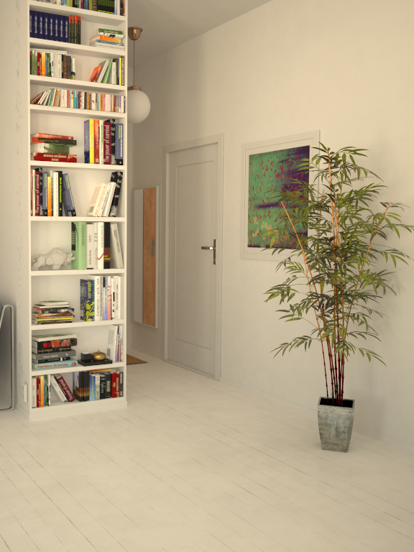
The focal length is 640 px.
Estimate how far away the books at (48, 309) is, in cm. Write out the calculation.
Edges: (32, 309), (68, 309)
Physical span ~ 24.5 cm
Span in pixels = 68 - 32 = 36 px
Depth = focal length * physical span / span in pixels = 640 * 24.5 / 36 = 435.6 cm
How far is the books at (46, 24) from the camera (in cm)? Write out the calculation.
Edges: (46, 12), (46, 39)
Physical span ~ 17.8 cm
Span in pixels = 39 - 12 = 27 px
Depth = focal length * physical span / span in pixels = 640 * 17.8 / 27 = 421.9 cm
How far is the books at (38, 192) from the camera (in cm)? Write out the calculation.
Edges: (38, 169), (37, 215)
Physical span ~ 31.1 cm
Span in pixels = sqrt((38 - 37)**2 + (215 - 169)**2) = 46 px
Depth = focal length * physical span / span in pixels = 640 * 31.1 / 46 = 432.7 cm
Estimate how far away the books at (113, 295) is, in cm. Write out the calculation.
Edges: (112, 276), (113, 318)
Physical span ~ 29.5 cm
Span in pixels = sqrt((113 - 112)**2 + (318 - 276)**2) = 42 px
Depth = focal length * physical span / span in pixels = 640 * 29.5 / 42 = 449.5 cm
